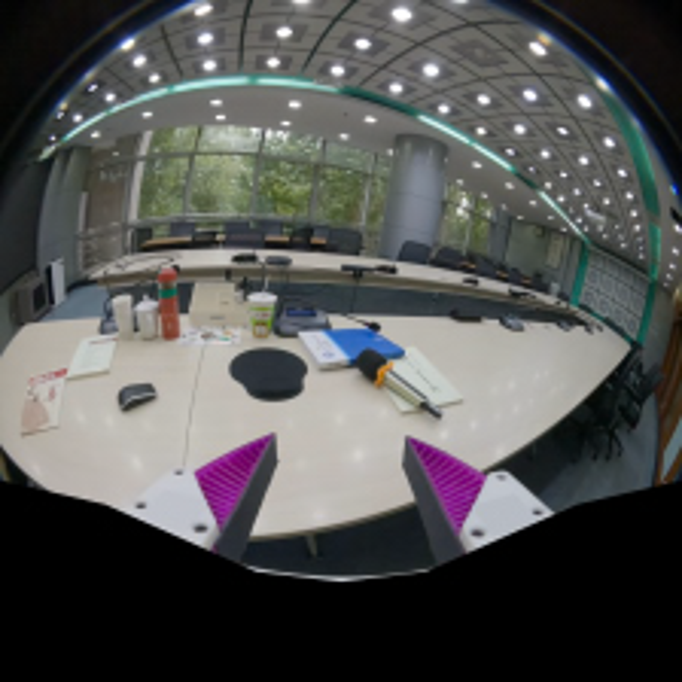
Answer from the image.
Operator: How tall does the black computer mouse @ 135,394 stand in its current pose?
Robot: approx. 30 mm
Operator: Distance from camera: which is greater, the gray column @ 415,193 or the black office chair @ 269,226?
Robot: the black office chair
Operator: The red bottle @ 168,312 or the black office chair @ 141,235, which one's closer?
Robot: the red bottle
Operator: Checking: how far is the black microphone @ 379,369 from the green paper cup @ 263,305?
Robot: approx. 389 mm
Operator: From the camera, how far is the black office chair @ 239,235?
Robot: approx. 2686 mm
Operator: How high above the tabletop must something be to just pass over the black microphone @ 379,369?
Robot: approx. 72 mm
